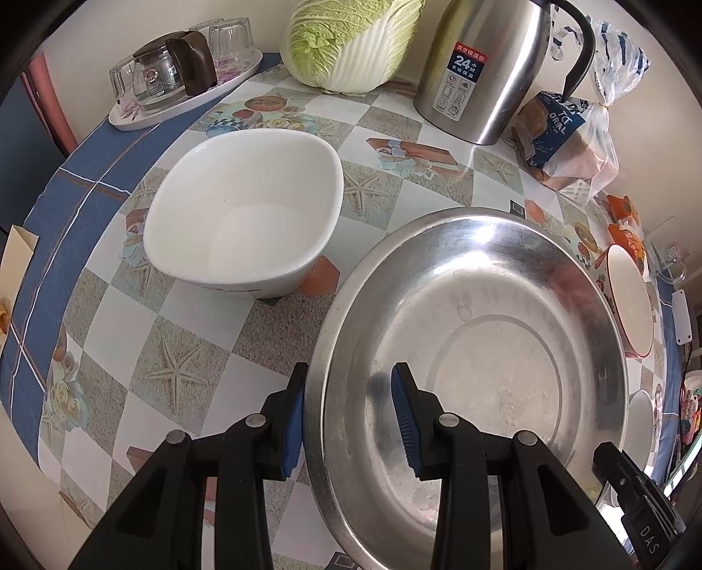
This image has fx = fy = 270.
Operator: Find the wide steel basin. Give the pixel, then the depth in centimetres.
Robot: (483, 342), 15.0 centimeters
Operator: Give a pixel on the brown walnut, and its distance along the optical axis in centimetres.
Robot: not found
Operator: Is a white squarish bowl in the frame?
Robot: yep
